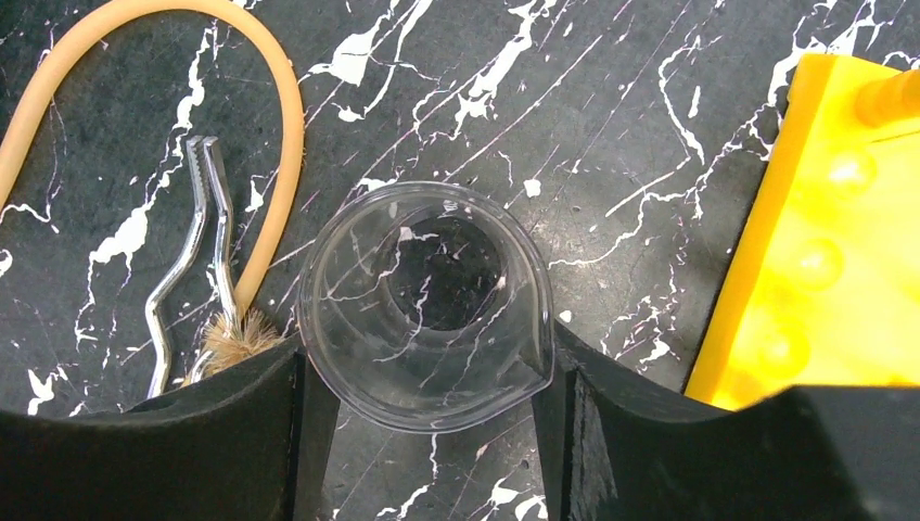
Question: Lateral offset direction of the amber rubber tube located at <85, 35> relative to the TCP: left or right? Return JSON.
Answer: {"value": "left"}

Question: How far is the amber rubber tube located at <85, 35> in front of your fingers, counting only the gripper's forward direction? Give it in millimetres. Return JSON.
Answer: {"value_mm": 91}

